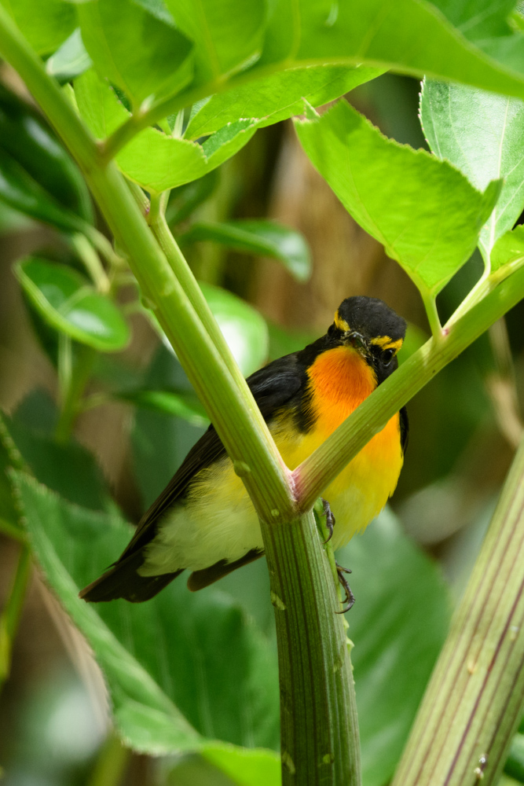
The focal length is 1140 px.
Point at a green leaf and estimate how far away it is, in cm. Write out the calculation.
Pixel: (157, 640)
Endpoints: (16, 478), (263, 744)
Span in pixels = √((263 − 16)² + (744 − 478)²) = 363 px
Physical span ≈ 9.4 cm
Distance from the camera = focal length × physical span ÷ span in pixels = 1140 × 9.4 ÷ 363 = 29.5 cm
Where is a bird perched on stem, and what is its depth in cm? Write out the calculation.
Pixel: (297, 428)
Endpoints: (92, 600), (405, 327)
Span in pixels = √((405 − 92)² + (600 − 327)²) = 415 px
Physical span ≈ 11.6 cm
Distance from the camera = focal length × physical span ÷ span in pixels = 1140 × 11.6 ÷ 415 = 31.9 cm
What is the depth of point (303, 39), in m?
0.173
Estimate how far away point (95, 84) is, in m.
0.180
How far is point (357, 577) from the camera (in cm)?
35.3
